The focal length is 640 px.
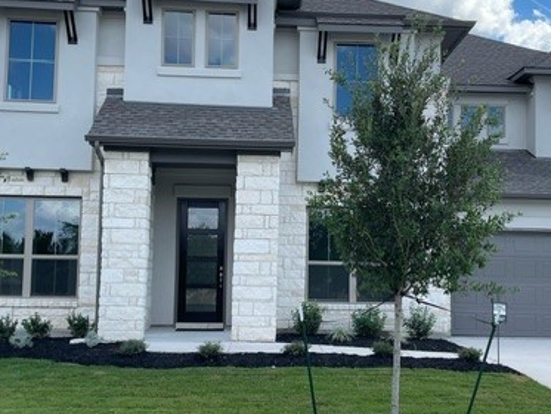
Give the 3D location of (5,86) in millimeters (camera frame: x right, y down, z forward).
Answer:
(-5362, -2375, 13005)

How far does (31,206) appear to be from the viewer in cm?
1297

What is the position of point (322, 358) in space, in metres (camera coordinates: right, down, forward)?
(0.74, 2.38, 9.93)

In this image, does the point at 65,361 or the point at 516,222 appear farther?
the point at 516,222

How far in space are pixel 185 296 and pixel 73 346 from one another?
2758 millimetres

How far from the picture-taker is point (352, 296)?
13.1 m

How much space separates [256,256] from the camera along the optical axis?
11.3 meters

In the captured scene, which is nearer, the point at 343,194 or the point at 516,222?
the point at 343,194

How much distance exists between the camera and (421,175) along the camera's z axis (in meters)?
5.94

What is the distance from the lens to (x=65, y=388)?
26.9 ft

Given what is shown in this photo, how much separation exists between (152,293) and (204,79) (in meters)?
4.43

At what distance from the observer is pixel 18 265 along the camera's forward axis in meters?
12.8

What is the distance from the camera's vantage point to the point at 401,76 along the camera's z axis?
19.8 feet

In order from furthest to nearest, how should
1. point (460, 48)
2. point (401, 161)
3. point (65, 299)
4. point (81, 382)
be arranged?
point (460, 48), point (65, 299), point (81, 382), point (401, 161)

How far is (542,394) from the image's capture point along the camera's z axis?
8096 millimetres

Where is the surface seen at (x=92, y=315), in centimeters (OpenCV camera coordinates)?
(-363, 216, 1270)

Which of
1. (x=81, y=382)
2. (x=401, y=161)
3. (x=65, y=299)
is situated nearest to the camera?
(x=401, y=161)

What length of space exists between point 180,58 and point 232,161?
2667 mm

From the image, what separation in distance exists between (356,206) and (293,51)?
8186mm

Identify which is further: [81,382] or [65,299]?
[65,299]

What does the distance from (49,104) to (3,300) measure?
400cm

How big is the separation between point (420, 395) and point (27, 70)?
9.99 meters

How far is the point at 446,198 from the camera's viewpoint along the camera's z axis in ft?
19.3
